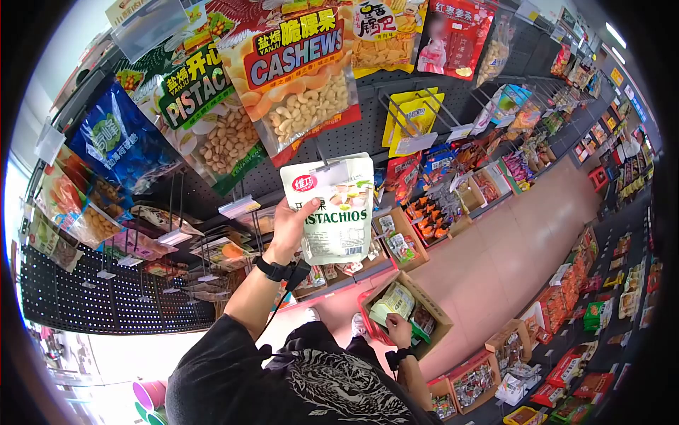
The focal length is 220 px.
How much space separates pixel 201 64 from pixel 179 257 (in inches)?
34.46

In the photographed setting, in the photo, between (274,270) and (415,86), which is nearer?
(274,270)

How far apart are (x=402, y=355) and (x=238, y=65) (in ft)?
2.37

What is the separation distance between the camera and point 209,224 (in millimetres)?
643

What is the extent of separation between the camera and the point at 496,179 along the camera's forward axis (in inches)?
58.23

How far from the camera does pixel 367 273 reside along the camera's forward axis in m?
1.27

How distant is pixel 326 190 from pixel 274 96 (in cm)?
18.6

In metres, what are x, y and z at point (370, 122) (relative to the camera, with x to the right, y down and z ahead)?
(0.094, -0.243, 0.583)

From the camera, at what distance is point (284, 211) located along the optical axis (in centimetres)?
38.8

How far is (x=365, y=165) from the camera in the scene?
1.155ft

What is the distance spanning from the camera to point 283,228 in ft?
1.24

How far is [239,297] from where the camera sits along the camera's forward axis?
366mm

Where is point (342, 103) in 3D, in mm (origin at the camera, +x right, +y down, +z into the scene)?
(8, -166, 320)

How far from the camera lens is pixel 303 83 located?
238 millimetres

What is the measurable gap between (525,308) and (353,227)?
6.959 feet

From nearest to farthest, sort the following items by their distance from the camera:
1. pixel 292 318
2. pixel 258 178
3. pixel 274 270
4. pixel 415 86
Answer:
pixel 274 270 → pixel 415 86 → pixel 258 178 → pixel 292 318

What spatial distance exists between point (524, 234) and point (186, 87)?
2.47m

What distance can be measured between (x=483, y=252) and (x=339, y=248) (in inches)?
67.98

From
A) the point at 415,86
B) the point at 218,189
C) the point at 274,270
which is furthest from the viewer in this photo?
the point at 415,86

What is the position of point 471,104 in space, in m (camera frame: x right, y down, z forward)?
(0.489, -0.375, 0.616)

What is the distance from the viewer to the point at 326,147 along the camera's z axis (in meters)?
0.61

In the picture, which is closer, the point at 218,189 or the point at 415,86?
the point at 218,189

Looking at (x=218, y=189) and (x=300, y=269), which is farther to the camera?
(x=300, y=269)
